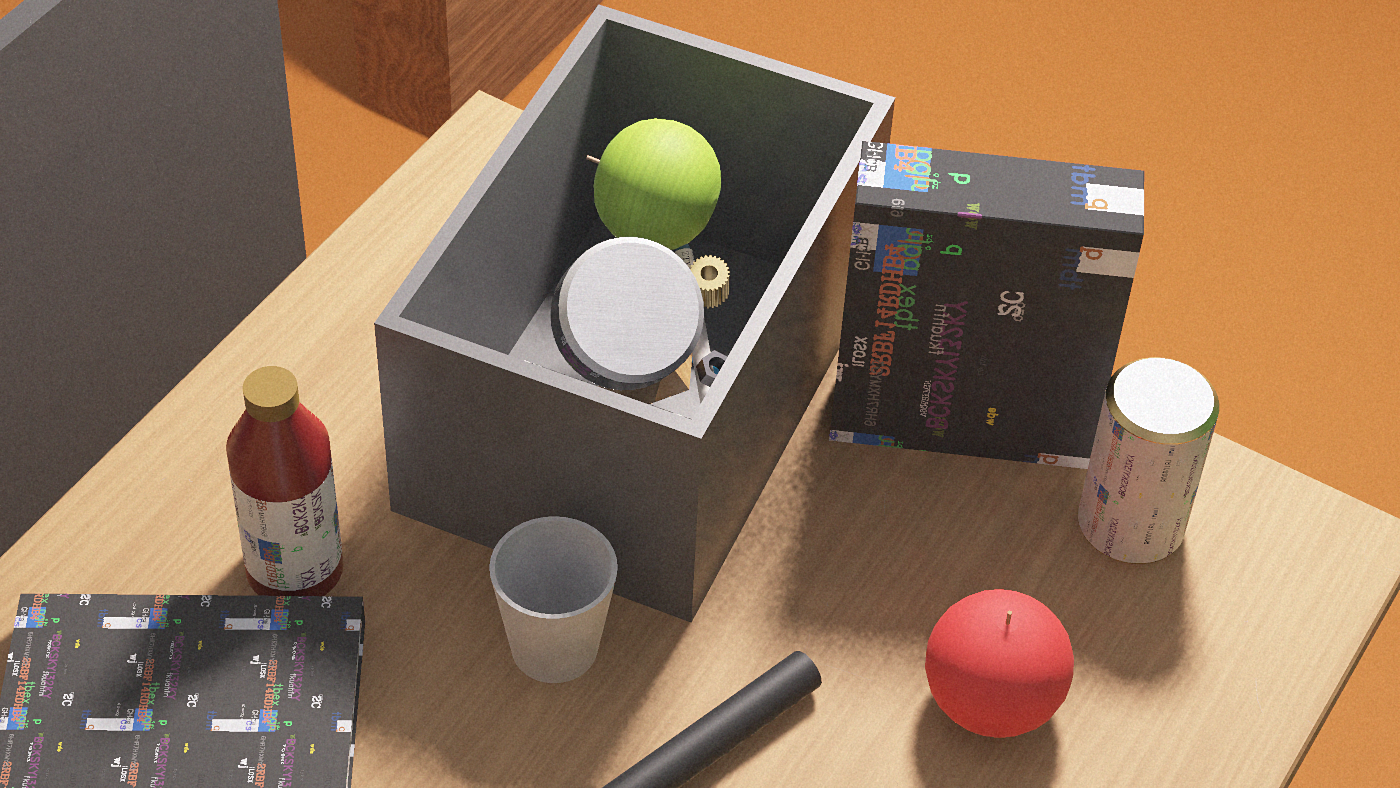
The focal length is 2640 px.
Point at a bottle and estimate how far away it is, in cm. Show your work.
Position in the image: (284, 490)
Edges: (232, 488), (333, 476)
Size in pixels = √((333 - 232)² + (488 - 476)²) = 102 px
Real size ≈ 5.7 cm
Depth = focal length · real size / size in pixels = 2640 · 5.7 / 102 = 147.5 cm
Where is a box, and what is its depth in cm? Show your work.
Position in the image: (984, 302)
Edges: (846, 289), (1123, 320)
Size in pixels = √((1123 - 846)² + (320 - 289)²) = 279 px
Real size ≈ 16.3 cm
Depth = focal length · real size / size in pixels = 2640 · 16.3 / 279 = 154.2 cm
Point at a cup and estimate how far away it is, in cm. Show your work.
Position in the image: (553, 583)
Edges: (539, 518), (583, 673)
Size in pixels = √((583 - 539)² + (673 - 518)²) = 161 px
Real size ≈ 9.4 cm
Depth = focal length · real size / size in pixels = 2640 · 9.4 / 161 = 154.1 cm
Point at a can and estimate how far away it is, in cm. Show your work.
Position in the image: (627, 313)
Edges: (573, 368), (681, 259)
Size in pixels = √((681 - 573)² + (368 - 259)²) = 153 px
Real size ≈ 8.9 cm
Depth = focal length · real size / size in pixels = 2640 · 8.9 / 153 = 153.6 cm
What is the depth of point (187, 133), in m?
1.910
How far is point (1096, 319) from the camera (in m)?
1.546
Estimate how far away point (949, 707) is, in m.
1.484
